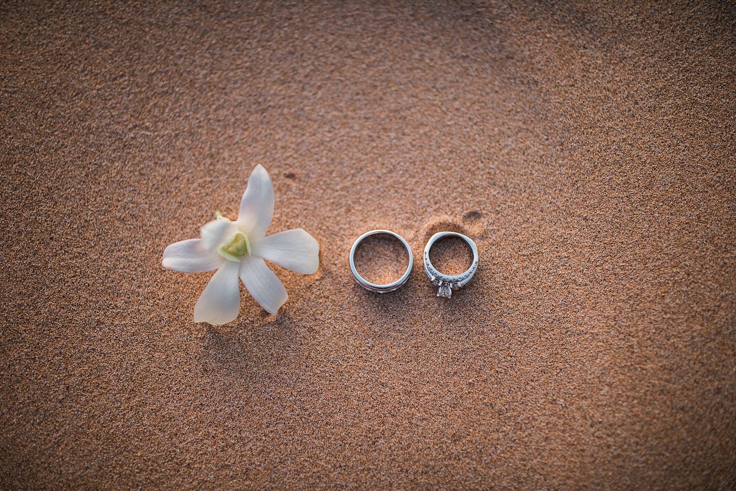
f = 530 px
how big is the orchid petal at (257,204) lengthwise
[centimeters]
2.5 cm

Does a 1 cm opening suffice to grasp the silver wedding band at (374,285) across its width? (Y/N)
N

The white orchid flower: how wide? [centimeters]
4.5 cm

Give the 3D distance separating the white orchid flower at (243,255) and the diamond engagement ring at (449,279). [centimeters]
7.4 cm

